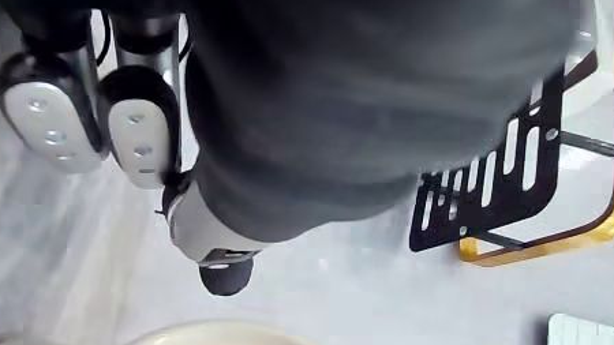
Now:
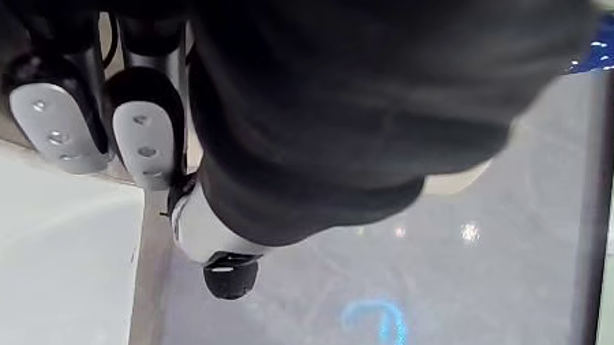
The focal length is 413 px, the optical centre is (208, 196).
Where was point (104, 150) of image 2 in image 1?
on the gripper
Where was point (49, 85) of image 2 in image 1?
moved
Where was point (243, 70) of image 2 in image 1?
on the gripper
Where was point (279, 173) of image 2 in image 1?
on the gripper
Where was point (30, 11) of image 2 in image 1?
on the gripper
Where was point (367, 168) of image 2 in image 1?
on the gripper
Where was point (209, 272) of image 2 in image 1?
on the gripper
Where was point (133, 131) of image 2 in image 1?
moved
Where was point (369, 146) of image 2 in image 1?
on the gripper
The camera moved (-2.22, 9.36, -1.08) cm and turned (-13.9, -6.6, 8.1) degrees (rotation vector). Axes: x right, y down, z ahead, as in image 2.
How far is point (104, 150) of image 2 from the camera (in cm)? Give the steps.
Match in image 1: it moves with the camera, so can't triangulate
Estimated depth ~ 12.8 cm
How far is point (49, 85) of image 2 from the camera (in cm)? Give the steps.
Match in image 1: it moved, so can't triangulate
Estimated depth ~ 9.5 cm
